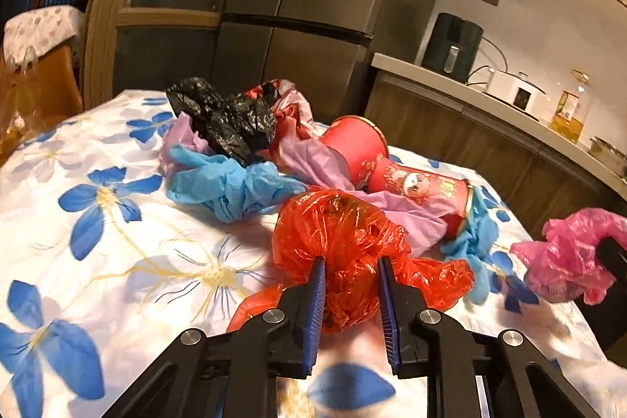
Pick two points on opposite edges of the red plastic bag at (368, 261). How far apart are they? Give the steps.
Real size ≈ 6.2 cm
Edge pixels: (326, 332), (392, 222)
Apparent size = √((392 - 326)² + (332 - 222)²) = 128 px
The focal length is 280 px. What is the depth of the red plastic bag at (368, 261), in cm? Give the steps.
Distance = focal length × real size / apparent size = 280 × 6.2 / 128 = 13.6 cm
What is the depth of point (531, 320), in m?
0.19
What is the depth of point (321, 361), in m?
0.12
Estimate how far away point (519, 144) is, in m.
0.76
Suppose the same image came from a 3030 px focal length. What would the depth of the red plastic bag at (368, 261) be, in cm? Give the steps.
Distance = focal length × real size / apparent size = 3030 × 6.2 / 128 = 146.8 cm
